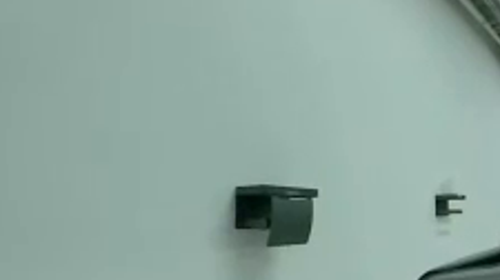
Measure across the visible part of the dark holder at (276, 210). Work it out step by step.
Real span ≈ 17.4 cm
Edges: (236, 215), (312, 215)
Span in pixels = 312 - 236 = 76 px
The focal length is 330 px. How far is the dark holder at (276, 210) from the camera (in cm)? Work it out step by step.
Distance = focal length * real span / span in pixels = 330 * 17.4 / 76 = 75.6 cm
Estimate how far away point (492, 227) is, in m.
1.866
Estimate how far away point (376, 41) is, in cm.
121.7
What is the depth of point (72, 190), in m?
0.582
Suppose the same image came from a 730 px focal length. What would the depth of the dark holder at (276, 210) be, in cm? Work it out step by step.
Distance = focal length * real span / span in pixels = 730 * 17.4 / 76 = 167.1 cm
